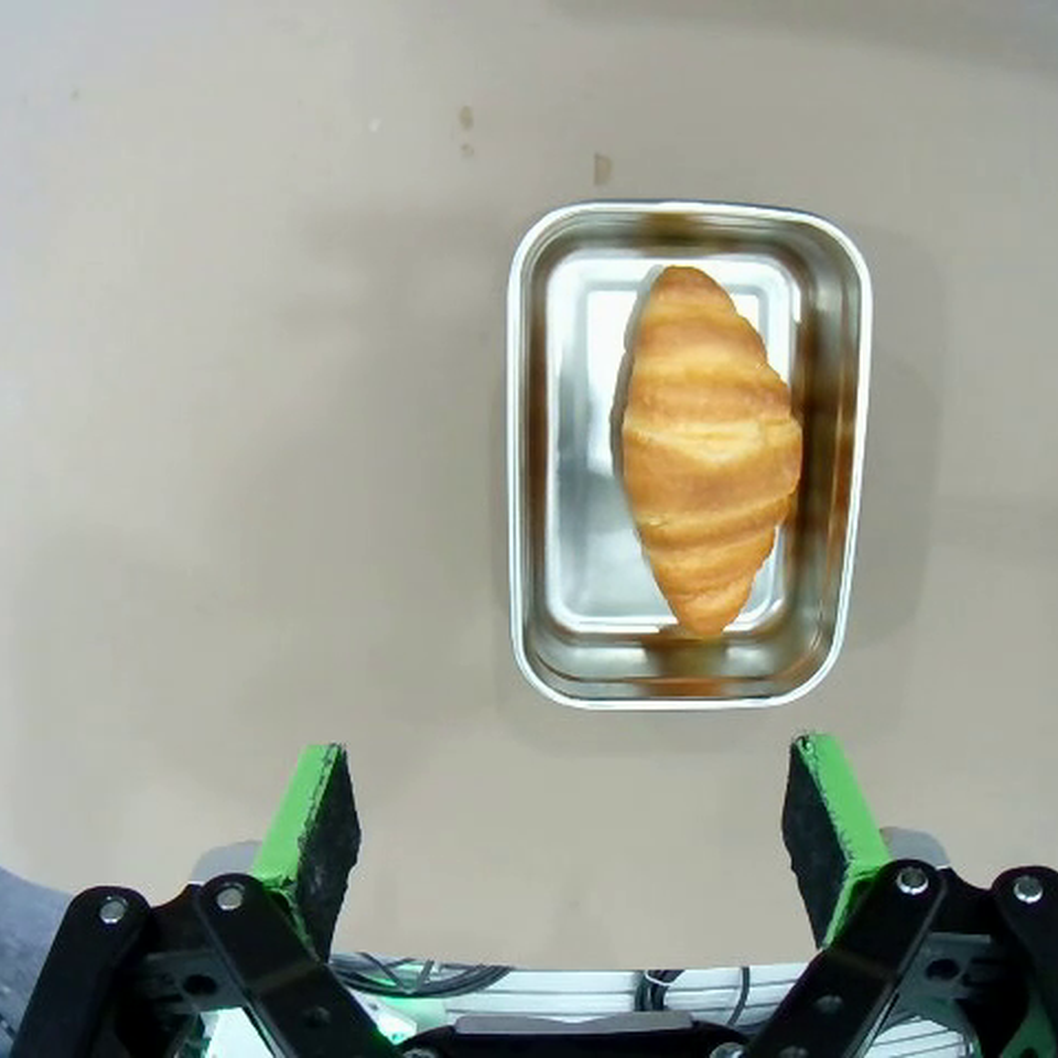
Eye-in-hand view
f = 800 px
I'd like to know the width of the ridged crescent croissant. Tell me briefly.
About 6.7 cm, judging by the image.
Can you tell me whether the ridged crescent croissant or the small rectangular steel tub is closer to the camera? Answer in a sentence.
Pretty sure it's the ridged crescent croissant.
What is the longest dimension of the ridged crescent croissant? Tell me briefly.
Around 14.0 cm long.
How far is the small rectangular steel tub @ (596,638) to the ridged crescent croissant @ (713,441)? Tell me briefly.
Estimated: 11.1 cm.
